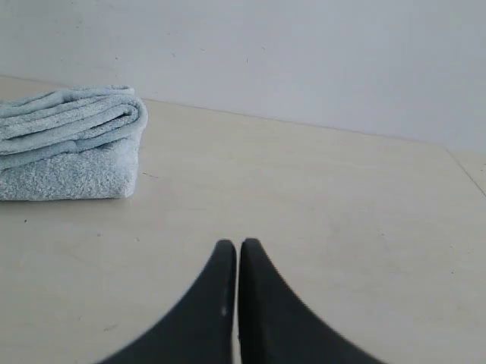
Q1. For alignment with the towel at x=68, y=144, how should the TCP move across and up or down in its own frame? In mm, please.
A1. left 179 millimeters, down 45 millimeters

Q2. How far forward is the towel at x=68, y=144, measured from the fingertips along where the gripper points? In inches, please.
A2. 11.1 inches

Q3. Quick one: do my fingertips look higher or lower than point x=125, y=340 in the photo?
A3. higher

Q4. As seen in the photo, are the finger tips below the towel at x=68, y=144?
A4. yes

